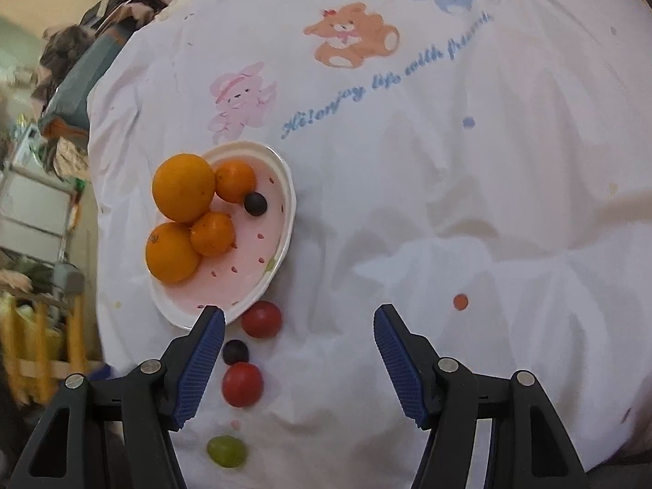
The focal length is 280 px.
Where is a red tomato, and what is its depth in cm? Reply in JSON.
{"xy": [261, 319], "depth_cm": 21.5}
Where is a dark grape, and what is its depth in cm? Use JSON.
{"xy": [255, 203], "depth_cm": 26.6}
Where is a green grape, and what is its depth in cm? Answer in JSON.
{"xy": [226, 451], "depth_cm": 17.6}
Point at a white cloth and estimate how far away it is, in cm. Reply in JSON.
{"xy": [449, 185], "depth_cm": 18.5}
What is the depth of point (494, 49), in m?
0.171
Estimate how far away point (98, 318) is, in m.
0.328
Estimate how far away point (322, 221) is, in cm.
22.6
